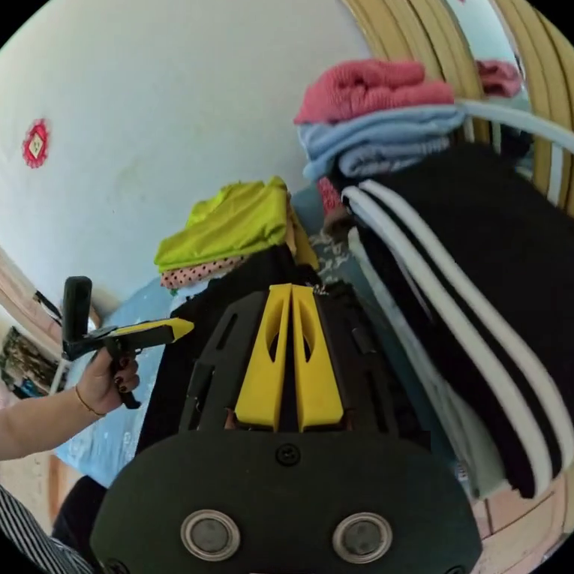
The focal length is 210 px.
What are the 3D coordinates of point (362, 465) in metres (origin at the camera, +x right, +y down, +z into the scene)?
(0.019, 0.046, 0.040)

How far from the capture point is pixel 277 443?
0.151ft

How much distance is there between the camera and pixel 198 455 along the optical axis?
41mm

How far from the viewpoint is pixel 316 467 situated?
1.60 inches

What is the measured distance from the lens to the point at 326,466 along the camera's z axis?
0.041 meters

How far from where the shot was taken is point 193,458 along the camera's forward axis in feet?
0.133

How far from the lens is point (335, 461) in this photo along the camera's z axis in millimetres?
41

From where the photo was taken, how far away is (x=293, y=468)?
4.0 cm

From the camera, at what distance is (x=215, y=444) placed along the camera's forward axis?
0.045m

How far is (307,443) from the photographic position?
46 millimetres
